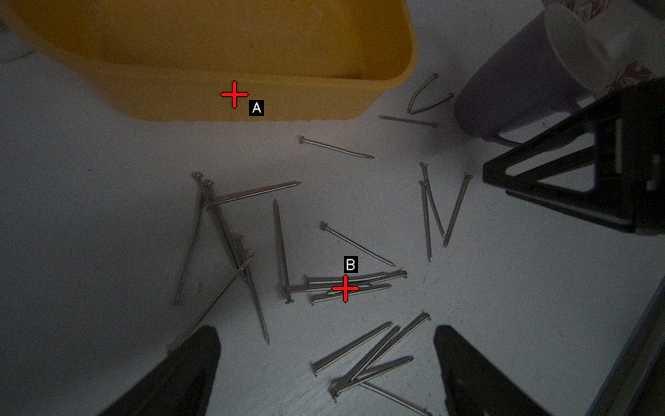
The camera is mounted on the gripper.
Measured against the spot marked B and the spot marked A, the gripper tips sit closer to the spot marked B.
